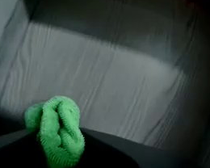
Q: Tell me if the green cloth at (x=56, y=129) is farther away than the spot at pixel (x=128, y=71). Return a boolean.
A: False
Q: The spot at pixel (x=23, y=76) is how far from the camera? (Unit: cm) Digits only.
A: 12.0
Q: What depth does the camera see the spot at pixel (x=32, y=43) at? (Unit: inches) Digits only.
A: 4.7
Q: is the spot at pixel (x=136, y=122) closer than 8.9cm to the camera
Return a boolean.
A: False
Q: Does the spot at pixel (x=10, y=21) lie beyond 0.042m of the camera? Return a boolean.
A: True
